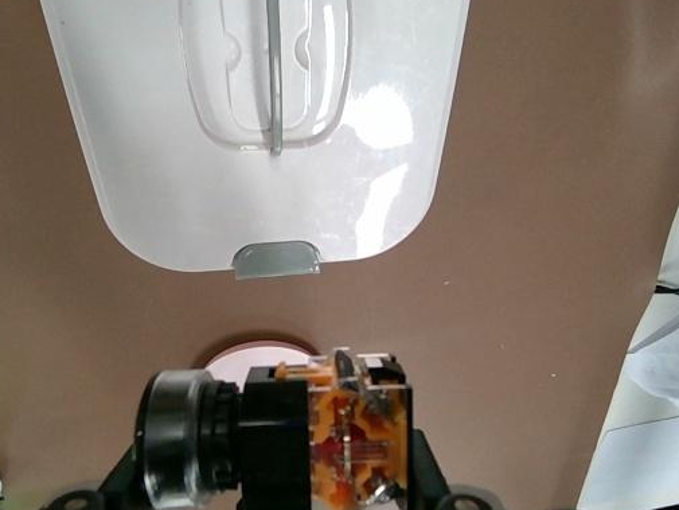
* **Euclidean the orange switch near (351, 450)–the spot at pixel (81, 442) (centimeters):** 71.8
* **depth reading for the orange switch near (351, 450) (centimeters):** 12.5
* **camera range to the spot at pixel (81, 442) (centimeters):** 70.4
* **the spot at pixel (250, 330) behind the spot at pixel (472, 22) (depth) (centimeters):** 17.3
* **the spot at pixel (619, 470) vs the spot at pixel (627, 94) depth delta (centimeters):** 51.4
